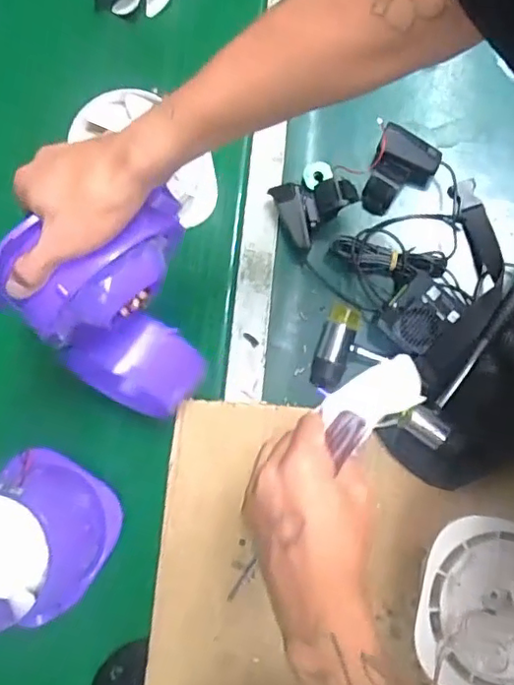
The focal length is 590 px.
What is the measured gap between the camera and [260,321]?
0.645 meters

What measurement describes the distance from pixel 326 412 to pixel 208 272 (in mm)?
324

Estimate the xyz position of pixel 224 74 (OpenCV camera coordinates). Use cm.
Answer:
(-1.7, -14.4, 30.6)

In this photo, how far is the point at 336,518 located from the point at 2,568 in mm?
377

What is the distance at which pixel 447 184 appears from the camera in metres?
0.643

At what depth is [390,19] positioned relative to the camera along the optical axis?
0.277m

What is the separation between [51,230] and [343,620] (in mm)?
276

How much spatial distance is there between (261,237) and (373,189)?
13.6cm

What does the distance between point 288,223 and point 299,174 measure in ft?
0.210

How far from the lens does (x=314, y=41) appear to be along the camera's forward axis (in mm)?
289

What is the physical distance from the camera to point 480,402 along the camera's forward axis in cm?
57.3

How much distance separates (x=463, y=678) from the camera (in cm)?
49.6

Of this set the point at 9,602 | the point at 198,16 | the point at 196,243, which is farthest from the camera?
the point at 198,16

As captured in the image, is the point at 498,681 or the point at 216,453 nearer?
the point at 498,681

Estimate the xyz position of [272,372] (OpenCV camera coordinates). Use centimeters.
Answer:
(1.8, 3.0, 63.7)

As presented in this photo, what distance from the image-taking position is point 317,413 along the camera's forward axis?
1.295ft

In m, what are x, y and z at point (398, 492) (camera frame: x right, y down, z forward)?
(0.145, 0.151, 0.606)

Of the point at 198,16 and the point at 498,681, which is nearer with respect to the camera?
the point at 498,681

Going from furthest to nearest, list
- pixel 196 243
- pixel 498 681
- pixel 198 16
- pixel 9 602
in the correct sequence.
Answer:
1. pixel 198 16
2. pixel 196 243
3. pixel 9 602
4. pixel 498 681

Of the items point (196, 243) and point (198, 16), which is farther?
point (198, 16)

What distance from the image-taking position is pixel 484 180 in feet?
2.089

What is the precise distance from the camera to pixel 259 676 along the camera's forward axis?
611mm

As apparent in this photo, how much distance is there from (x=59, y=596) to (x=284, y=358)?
30.2 centimetres
